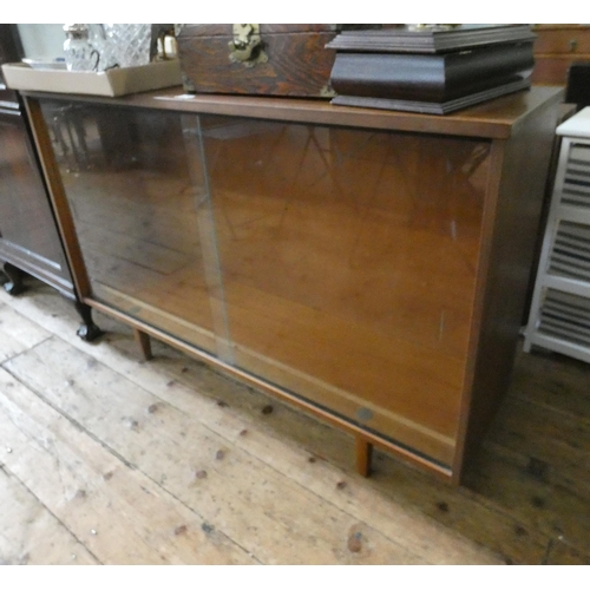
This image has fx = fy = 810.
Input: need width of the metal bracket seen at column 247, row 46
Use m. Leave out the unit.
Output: 0.09
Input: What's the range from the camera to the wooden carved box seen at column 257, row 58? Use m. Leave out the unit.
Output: 1.68
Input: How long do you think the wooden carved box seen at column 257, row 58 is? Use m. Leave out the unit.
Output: 0.32
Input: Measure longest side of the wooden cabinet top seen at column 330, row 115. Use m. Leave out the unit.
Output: 0.99
